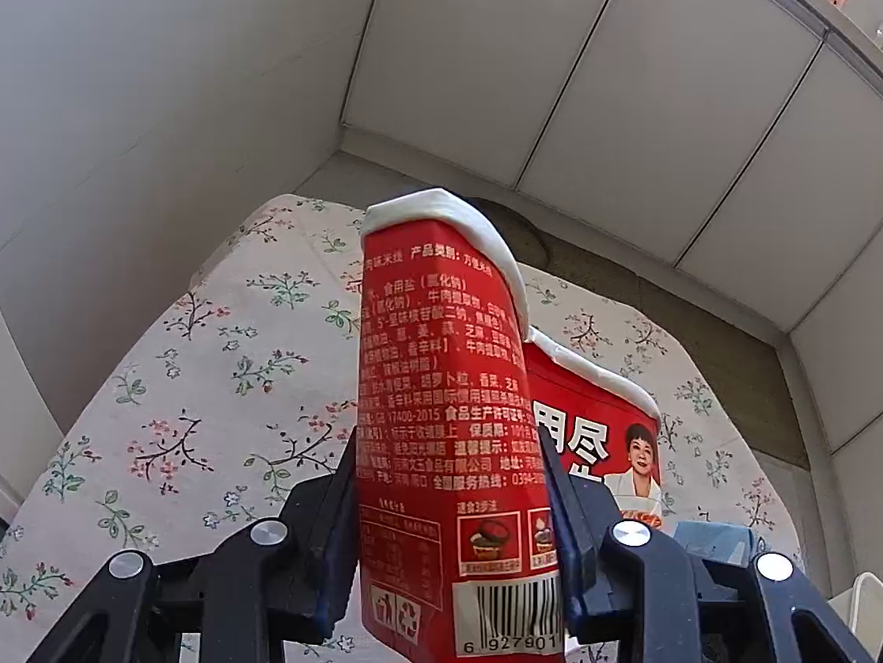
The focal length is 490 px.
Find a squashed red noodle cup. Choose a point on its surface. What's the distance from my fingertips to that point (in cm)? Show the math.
Where the fingertips would meet: at (453, 450), depth ≈ 13.1 cm
Squashed red noodle cup: at (447, 439), depth ≈ 8.1 cm
Forward = object depth - fingertip depth = 8.1 - 13.1 = -5.0 cm
Right of the fingertips ≈ -0.1 cm
Down from the fingertips ≈ -1.5 cm
Straight-line distance = sqrt(forward^2 + right^2 + down^2) = sqrt((-5.0)^2 + (-0.1)^2 + (-1.5)^2) = 5.2 cm
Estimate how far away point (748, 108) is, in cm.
73.5
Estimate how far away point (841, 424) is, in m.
0.765
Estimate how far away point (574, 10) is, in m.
0.706
